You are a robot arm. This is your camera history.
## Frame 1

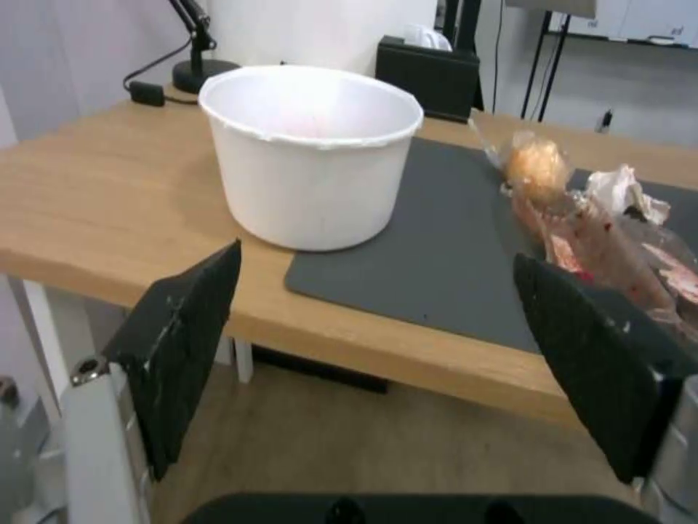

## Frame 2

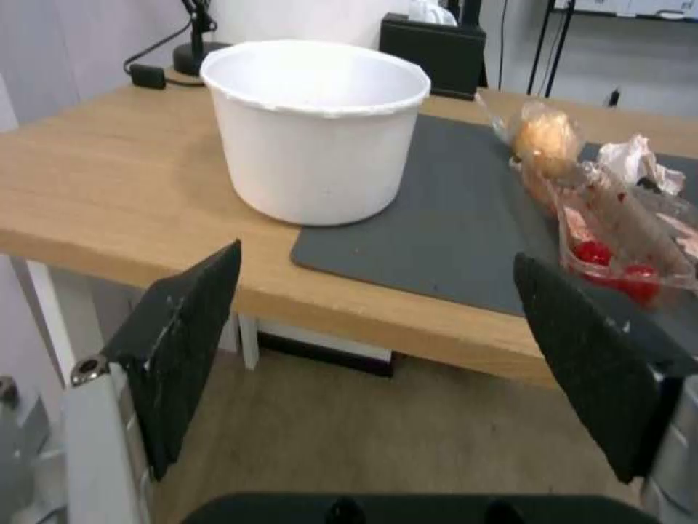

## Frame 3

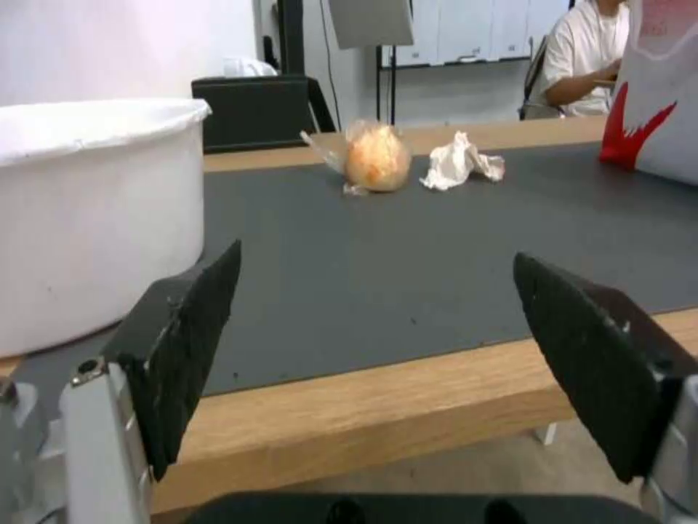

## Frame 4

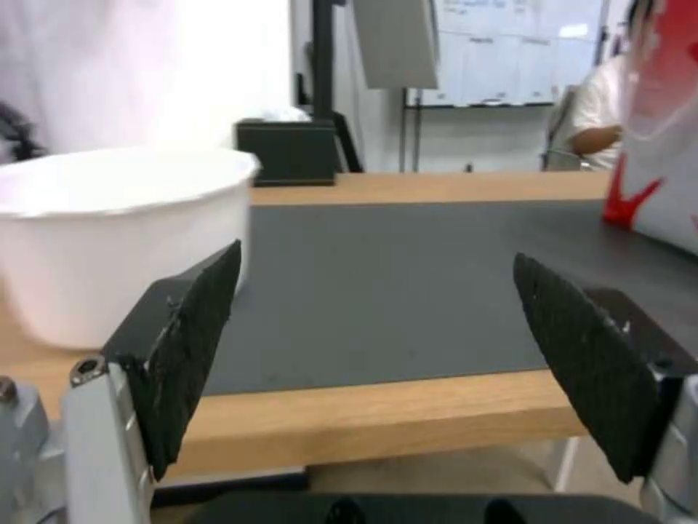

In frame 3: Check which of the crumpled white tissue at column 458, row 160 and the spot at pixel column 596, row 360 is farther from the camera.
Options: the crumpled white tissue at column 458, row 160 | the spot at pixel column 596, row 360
the crumpled white tissue at column 458, row 160
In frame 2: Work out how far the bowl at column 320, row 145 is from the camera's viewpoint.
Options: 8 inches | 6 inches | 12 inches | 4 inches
12 inches
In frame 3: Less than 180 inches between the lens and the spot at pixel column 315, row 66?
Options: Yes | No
Yes
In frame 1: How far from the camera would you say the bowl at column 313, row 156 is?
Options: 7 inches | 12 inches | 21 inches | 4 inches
12 inches
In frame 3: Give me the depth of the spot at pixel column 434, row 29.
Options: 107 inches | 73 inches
107 inches
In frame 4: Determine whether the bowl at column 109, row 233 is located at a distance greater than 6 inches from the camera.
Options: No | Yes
Yes
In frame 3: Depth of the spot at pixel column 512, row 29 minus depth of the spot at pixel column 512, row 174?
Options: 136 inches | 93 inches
93 inches
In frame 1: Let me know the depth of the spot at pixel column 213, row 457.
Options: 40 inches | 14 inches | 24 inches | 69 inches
40 inches
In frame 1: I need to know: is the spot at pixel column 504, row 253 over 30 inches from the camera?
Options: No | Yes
No
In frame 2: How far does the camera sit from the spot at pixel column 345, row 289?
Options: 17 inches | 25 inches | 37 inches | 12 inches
12 inches
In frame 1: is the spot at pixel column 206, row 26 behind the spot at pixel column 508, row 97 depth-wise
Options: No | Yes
No
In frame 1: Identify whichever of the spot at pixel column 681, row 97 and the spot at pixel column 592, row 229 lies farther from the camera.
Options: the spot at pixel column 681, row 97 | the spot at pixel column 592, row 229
the spot at pixel column 681, row 97
